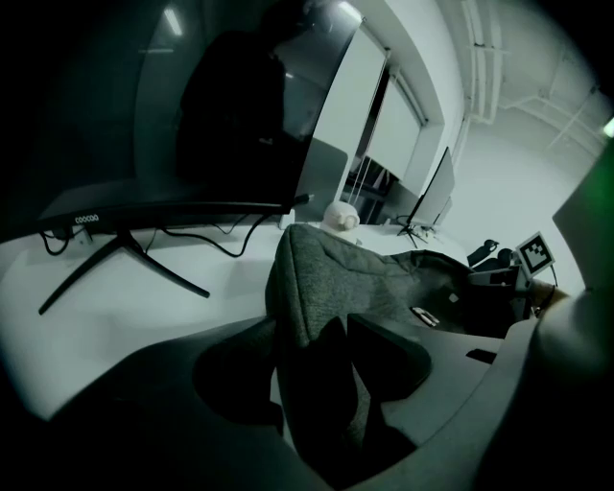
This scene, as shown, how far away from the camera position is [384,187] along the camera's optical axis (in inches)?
47.98

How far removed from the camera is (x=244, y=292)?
0.203 m

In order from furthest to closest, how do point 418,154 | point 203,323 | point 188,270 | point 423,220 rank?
1. point 418,154
2. point 423,220
3. point 188,270
4. point 203,323

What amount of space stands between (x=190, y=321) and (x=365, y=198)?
52.51 inches

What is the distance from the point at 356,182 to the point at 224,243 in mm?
889

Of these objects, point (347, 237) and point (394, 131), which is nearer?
point (347, 237)

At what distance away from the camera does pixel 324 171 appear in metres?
0.374

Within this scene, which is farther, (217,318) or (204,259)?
(204,259)

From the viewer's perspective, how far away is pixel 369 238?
21.45 inches

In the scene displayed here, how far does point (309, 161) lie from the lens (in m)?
0.330

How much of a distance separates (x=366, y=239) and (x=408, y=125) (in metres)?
1.096

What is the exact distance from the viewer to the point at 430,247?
750mm

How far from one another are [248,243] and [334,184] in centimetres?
30.1

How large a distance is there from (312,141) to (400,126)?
0.998 m

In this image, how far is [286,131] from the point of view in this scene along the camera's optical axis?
15.6cm

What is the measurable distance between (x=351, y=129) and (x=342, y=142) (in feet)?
0.279

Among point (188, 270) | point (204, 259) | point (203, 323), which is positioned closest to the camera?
point (203, 323)

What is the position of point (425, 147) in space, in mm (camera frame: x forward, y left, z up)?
(928, -1027, 865)

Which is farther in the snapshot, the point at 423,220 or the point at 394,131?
the point at 394,131

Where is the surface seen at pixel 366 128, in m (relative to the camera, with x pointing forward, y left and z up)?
(0.639, -0.313, 0.645)

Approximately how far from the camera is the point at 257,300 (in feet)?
0.654

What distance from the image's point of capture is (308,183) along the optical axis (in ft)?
1.206

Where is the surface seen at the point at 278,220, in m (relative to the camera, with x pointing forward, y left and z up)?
(0.419, 0.089, 0.074)
